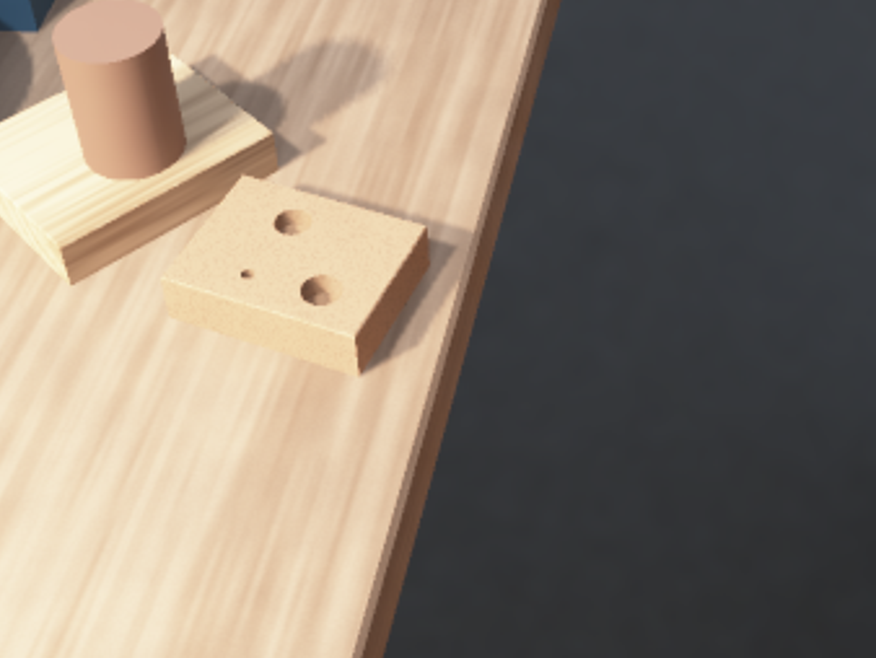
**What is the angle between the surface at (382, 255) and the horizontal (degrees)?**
0 degrees

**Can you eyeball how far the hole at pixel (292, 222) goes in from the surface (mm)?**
6 mm

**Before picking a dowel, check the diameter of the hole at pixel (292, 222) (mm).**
12 mm

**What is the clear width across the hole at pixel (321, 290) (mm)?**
13 mm

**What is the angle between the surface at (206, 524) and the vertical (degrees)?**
90 degrees

